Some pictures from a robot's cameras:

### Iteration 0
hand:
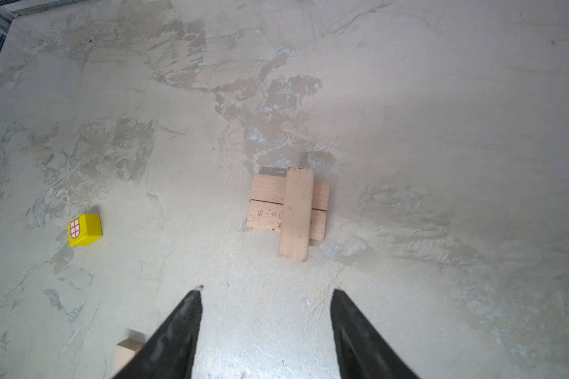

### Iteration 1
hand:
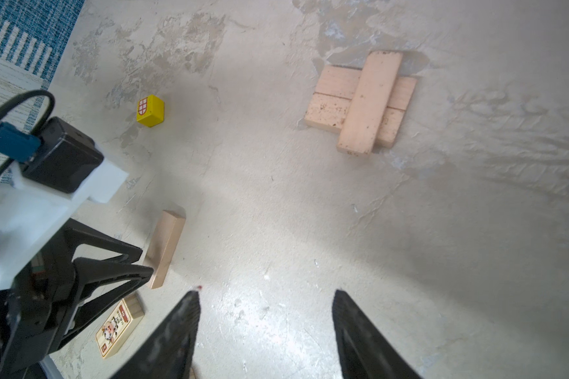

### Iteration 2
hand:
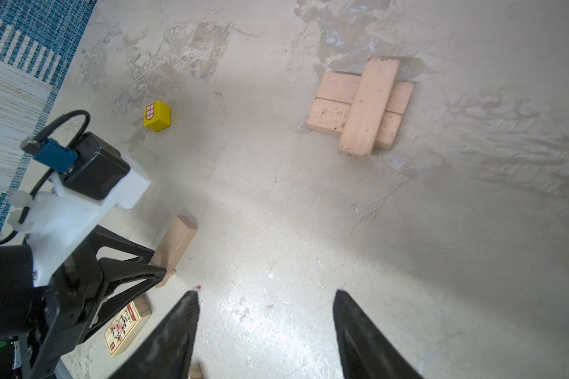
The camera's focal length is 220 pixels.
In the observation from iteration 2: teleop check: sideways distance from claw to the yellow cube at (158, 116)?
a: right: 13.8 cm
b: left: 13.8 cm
b
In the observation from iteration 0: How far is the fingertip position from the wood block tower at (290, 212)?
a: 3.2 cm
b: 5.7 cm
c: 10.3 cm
c
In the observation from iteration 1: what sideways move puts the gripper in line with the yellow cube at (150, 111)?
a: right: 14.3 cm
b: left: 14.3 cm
b
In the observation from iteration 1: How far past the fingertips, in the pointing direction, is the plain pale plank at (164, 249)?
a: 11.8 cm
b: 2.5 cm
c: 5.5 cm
a
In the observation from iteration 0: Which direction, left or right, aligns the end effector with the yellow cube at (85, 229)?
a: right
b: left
b
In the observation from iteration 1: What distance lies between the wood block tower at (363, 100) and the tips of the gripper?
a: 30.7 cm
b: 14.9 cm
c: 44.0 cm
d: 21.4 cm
b
